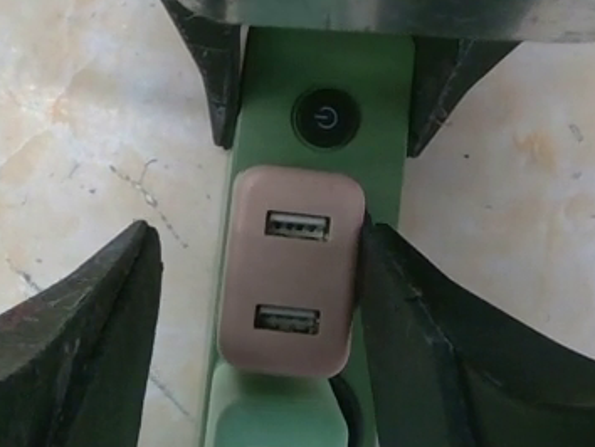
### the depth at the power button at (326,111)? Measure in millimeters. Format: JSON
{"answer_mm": 188}

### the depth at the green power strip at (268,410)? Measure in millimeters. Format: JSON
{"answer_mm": 137}

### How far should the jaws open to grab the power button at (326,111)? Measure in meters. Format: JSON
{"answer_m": 0.017}

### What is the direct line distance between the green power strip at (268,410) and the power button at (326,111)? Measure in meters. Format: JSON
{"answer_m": 0.079}

